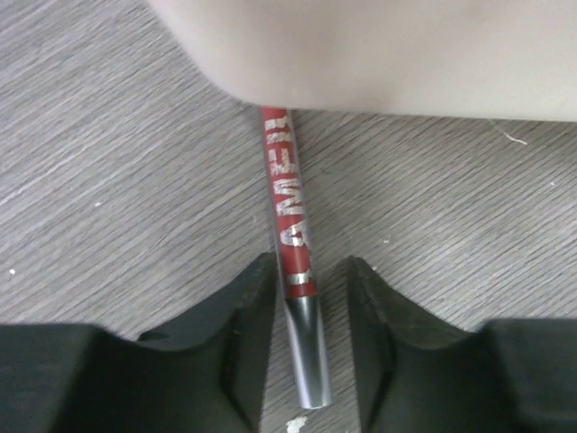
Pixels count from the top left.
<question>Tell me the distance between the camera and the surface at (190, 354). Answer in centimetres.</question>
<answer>4.5</answer>
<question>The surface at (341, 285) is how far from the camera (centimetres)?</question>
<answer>15.1</answer>
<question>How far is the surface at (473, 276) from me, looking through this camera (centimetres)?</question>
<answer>14.6</answer>
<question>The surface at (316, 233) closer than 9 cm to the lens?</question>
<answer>no</answer>
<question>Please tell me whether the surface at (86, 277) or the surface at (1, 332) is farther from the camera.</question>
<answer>surface at (86, 277)</answer>
